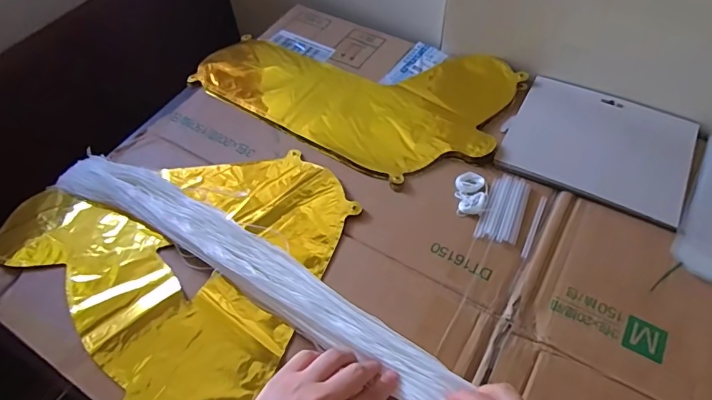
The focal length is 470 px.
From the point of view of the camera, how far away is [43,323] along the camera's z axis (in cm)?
45.2

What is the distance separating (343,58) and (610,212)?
39.6 cm

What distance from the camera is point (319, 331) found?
40.9 cm

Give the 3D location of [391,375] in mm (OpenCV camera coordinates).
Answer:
(30, 148, 396)

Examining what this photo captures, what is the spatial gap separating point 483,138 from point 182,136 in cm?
36.6

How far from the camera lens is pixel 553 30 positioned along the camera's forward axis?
65.7 cm

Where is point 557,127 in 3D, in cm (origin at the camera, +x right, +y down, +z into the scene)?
(24.1, -8.7, 56.2)

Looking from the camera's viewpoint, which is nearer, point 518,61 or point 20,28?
point 518,61

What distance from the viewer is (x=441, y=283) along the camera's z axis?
0.46 m

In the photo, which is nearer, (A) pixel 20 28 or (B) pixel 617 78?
(B) pixel 617 78

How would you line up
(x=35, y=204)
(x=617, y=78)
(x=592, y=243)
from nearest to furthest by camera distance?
(x=592, y=243), (x=35, y=204), (x=617, y=78)

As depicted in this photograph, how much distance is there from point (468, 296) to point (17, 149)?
2.899 ft

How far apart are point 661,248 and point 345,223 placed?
12.50 inches

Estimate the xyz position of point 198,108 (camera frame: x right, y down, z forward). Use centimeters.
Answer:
(-21.1, -12.2, 63.0)

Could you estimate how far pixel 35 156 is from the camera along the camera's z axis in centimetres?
92.1

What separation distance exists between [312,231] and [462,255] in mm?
156

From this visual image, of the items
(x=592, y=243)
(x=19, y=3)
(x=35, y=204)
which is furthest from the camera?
(x=19, y=3)

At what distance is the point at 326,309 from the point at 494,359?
0.15 meters

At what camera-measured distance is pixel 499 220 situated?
0.49 meters

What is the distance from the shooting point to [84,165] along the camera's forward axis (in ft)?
1.82

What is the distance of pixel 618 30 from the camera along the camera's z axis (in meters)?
0.63

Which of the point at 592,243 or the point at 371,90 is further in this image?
the point at 371,90

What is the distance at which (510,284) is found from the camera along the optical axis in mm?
454
